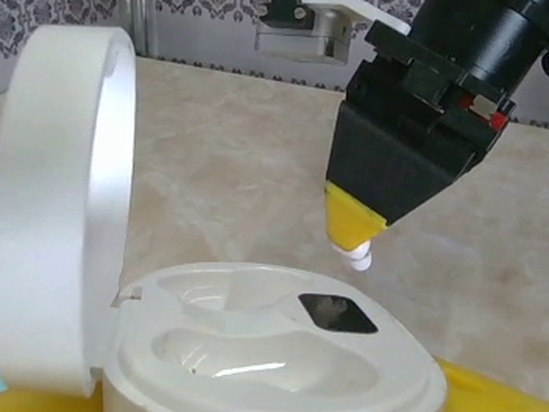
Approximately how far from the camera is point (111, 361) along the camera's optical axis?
6.7cm

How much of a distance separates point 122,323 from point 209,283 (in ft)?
0.063

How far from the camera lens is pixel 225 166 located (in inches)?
21.03

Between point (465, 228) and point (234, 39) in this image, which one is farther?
point (234, 39)

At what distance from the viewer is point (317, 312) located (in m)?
0.081

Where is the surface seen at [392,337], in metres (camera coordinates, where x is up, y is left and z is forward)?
(-0.016, -0.014, 0.076)

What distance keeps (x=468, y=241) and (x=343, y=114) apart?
0.223 meters

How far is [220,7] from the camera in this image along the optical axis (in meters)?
0.791

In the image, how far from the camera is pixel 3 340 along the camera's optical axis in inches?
2.31

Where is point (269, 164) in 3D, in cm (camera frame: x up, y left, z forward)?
(3.7, 0.5, 54.0)

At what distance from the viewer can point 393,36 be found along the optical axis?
9.54 inches

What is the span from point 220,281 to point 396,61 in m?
0.195

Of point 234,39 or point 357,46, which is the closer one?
point 357,46

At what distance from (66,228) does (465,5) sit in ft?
0.775

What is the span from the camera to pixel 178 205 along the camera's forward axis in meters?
0.479

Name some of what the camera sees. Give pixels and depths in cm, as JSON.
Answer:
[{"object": "white charging case", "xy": [264, 389], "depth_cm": 6.1}, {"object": "lid", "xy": [63, 211], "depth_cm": 5.5}]

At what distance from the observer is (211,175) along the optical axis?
520 mm

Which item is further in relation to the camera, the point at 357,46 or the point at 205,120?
the point at 357,46
